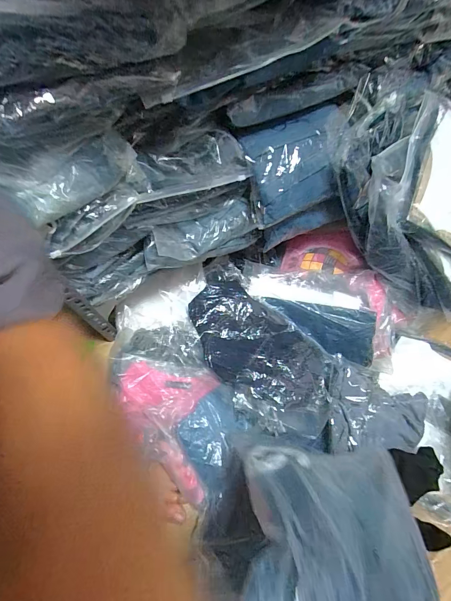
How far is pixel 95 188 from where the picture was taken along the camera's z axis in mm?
380

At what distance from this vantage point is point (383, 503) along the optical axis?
1.264ft

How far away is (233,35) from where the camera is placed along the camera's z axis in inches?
14.32

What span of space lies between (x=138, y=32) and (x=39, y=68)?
105 millimetres

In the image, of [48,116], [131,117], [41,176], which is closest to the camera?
[48,116]

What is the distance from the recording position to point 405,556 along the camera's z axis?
0.33m

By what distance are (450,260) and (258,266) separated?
34.0 centimetres

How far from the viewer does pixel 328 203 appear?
540 millimetres

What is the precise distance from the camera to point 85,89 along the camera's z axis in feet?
1.05

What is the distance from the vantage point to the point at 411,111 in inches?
23.32

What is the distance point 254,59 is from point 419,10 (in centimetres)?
27.4

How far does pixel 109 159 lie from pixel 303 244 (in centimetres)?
41.4

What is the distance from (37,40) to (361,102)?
46.0 centimetres

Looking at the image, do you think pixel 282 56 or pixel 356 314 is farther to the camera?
pixel 356 314

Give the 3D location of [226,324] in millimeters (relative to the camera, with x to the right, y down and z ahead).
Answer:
(2, 43, 572)

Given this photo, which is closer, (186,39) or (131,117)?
(186,39)

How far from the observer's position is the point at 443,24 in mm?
497

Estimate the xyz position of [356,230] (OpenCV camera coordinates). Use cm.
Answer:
(23.5, -12.6, 56.3)

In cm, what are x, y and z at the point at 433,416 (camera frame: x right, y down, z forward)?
(38.4, 21.4, 57.7)

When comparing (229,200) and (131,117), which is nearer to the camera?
(131,117)

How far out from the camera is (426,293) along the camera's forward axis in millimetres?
577

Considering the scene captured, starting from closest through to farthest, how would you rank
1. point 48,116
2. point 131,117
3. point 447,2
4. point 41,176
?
1. point 48,116
2. point 41,176
3. point 131,117
4. point 447,2

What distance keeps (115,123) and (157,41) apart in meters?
0.10
